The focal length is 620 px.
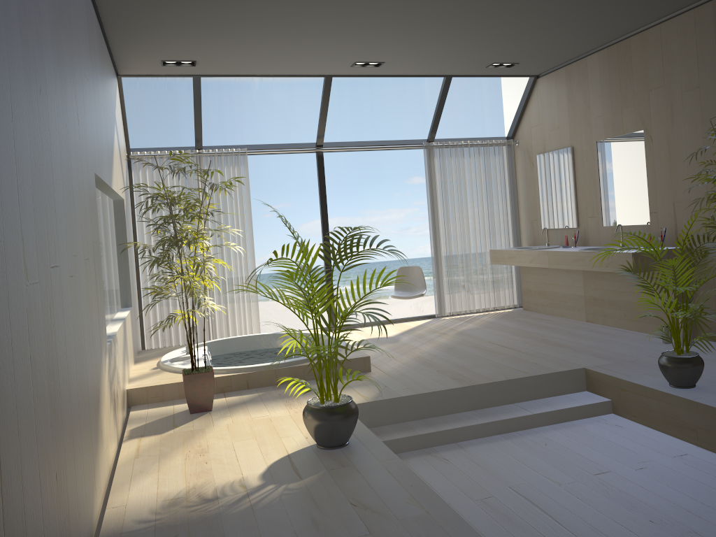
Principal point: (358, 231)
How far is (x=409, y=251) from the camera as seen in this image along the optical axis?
17680mm

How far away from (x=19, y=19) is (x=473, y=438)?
338 centimetres

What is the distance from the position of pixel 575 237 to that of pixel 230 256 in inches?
144

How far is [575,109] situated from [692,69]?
1547 mm

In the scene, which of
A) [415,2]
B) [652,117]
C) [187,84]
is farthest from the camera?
[187,84]

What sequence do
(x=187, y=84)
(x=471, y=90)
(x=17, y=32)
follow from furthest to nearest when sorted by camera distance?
1. (x=471, y=90)
2. (x=187, y=84)
3. (x=17, y=32)

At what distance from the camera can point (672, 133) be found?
5.32m

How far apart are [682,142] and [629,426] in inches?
100

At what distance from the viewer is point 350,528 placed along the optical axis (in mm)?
2361

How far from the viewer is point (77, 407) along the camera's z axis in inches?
91.9

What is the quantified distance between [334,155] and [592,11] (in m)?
12.8

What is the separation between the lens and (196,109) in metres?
6.32

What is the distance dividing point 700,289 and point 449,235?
2887 mm

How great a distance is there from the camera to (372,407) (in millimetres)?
4061

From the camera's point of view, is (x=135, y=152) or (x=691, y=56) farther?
(x=135, y=152)

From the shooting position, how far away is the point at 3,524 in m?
1.31

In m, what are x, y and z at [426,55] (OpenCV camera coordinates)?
(0.66, -1.69, 5.96)

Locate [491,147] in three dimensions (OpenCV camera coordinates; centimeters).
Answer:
(163, -103, 759)

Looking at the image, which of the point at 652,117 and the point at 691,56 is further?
the point at 652,117

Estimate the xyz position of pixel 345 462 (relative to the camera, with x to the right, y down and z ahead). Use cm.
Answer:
(-6, 113, 303)

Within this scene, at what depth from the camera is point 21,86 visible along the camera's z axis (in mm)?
1788

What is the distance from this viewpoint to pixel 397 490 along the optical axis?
8.75ft
